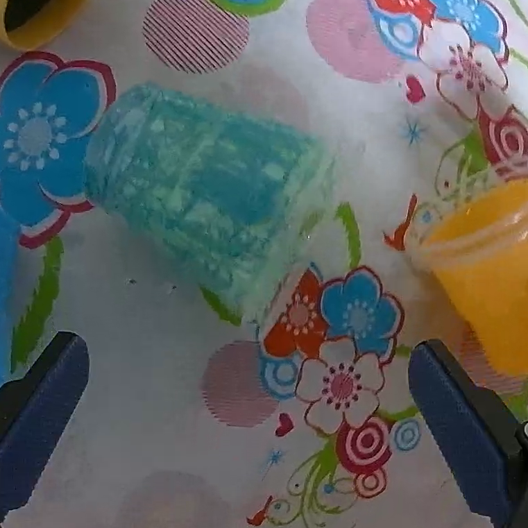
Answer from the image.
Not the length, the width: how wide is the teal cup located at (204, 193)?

about 2.0 in

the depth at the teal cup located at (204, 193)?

about 4.8 in

